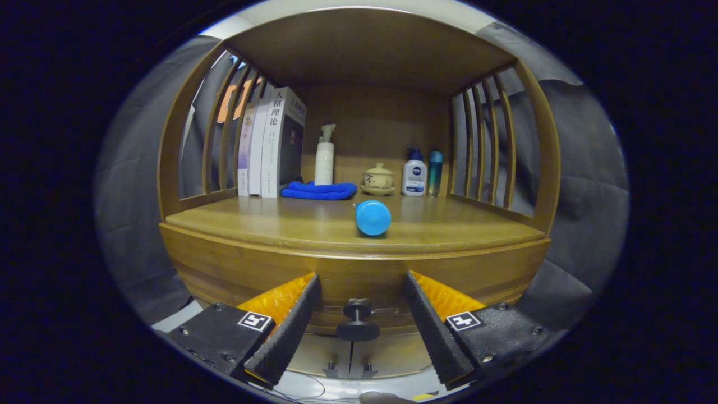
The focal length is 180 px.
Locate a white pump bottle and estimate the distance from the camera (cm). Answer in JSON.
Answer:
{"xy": [325, 157], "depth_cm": 42.1}

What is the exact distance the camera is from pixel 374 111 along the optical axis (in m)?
0.431

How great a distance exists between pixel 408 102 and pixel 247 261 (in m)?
0.541

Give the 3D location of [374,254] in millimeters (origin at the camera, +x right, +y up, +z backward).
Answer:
(8, -45, -137)

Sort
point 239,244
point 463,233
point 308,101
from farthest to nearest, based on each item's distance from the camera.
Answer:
point 308,101, point 463,233, point 239,244

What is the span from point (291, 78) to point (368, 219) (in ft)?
1.629

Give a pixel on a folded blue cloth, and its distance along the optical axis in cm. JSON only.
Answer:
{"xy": [318, 191], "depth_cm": 34.3}

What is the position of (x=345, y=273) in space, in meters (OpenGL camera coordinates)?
(-0.014, -0.062, -0.133)

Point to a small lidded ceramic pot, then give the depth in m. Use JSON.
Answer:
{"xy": [377, 178], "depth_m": 0.412}

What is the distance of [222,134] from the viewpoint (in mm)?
239

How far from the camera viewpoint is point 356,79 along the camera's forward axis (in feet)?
1.247

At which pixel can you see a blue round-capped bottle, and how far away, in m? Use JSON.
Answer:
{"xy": [373, 217], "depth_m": 0.150}

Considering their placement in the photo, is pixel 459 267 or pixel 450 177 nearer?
pixel 459 267

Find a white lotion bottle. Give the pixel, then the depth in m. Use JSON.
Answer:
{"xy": [414, 175], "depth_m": 0.442}

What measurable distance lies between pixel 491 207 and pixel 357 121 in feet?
1.324

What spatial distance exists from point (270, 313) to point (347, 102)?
0.526m

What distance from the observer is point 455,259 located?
0.444 ft

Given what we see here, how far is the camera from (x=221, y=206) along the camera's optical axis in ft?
0.719

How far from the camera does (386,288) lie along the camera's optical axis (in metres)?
0.137

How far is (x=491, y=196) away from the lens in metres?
0.295

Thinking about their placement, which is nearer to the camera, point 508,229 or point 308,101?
point 508,229

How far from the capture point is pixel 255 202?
0.270 m

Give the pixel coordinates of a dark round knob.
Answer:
(358, 326)
